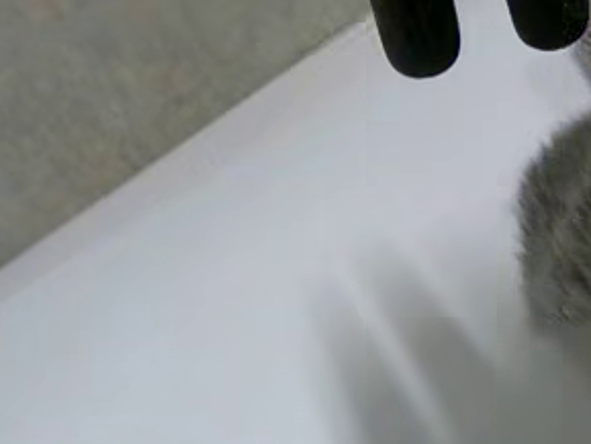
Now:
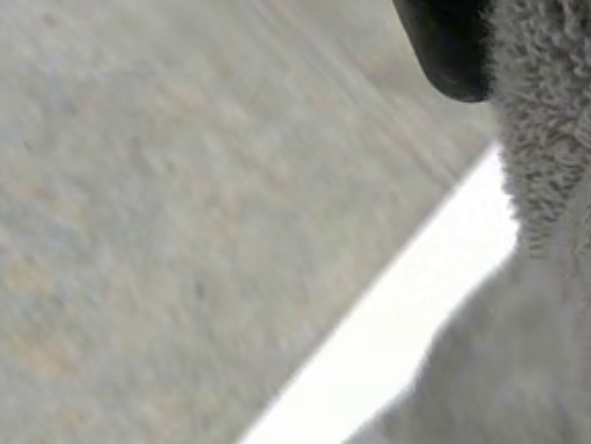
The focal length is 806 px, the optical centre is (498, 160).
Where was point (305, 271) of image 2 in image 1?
out of view
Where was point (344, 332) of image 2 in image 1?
[321, 55]
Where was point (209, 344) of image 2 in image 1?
[193, 32]
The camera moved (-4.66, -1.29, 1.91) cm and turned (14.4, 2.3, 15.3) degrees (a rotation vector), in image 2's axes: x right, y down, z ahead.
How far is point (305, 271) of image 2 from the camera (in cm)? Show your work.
Same point in image 1: out of view, so can't triangulate
Estimated depth: about 64.9 cm
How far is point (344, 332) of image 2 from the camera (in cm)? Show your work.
Same point in image 1: (321, 55)
Lens distortion: small
With the camera's turn undone = (321, 55) rotated by (-14.4, -2.3, -15.3) degrees = (291, 312)
Parallax in x = 291 - 344 = -53 px
Pixels from centre = 291 - 498 = -207 px
Depth = (focal length * move right - pixels from centre * move ahead) / parallax = (806 * (-4.66) - (-207) * 1.91) / (-53) = (-3755.96 - (-395.37)) / (-53) = -3360.59 / (-53) = 63.4 cm
